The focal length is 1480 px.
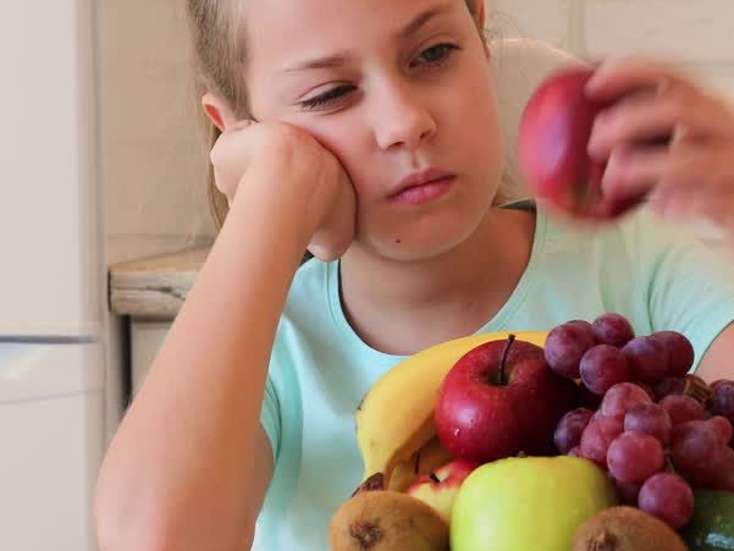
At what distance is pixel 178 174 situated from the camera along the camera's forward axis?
1961 millimetres

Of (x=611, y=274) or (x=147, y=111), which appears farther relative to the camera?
(x=147, y=111)

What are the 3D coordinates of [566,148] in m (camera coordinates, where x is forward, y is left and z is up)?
(0.77, -0.10, 0.07)

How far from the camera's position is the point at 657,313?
3.87ft

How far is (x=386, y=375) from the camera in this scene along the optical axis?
0.81 meters

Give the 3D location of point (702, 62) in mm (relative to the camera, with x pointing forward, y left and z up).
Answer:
(1983, -456, 289)

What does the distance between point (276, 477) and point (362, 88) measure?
12.5 inches

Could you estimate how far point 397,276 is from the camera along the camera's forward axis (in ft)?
3.86

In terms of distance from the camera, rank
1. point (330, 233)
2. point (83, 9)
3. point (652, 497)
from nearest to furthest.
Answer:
1. point (652, 497)
2. point (330, 233)
3. point (83, 9)

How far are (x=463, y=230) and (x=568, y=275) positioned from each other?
0.59 feet

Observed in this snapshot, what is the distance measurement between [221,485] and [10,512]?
921 mm

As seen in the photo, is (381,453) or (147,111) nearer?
(381,453)

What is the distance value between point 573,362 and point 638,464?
3.8 inches

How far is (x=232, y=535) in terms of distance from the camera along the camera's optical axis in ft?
2.83

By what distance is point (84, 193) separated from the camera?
1717 mm

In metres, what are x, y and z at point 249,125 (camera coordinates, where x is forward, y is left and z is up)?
(1.12, 0.09, 0.11)

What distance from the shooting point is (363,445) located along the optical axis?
0.79 metres

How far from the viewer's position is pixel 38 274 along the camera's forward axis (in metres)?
1.72

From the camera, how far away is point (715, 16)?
199cm

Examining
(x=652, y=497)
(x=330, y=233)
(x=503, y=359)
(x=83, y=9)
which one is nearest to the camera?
(x=652, y=497)

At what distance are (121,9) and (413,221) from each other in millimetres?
847

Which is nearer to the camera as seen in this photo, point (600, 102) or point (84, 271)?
point (600, 102)

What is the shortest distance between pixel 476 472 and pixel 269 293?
37 cm
